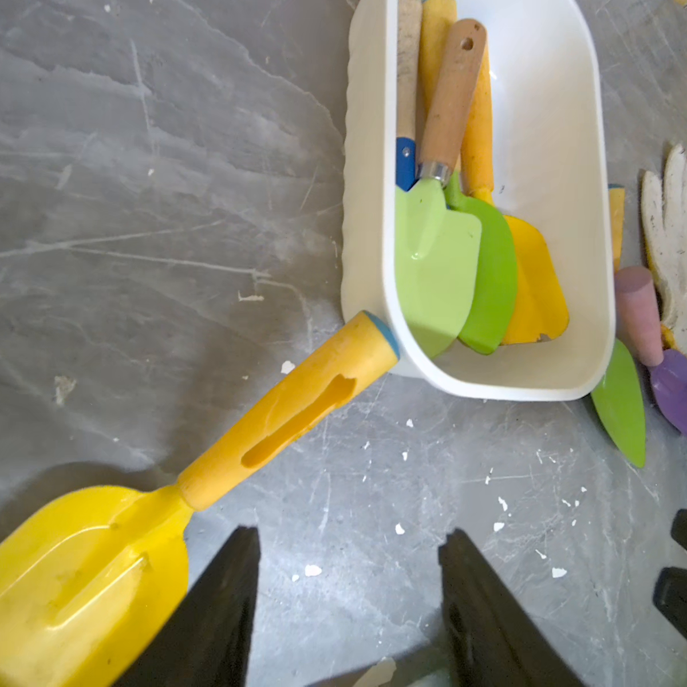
What sign is the storage box located at (554, 119)'s horizontal offset from centre if rightward counts as positive, negative or positive?
(A) negative
(B) positive
B

To get the storage box located at (554, 119) out of the picture by the shortest sideways route, do I slide it right or left?
(A) right
(B) left
A

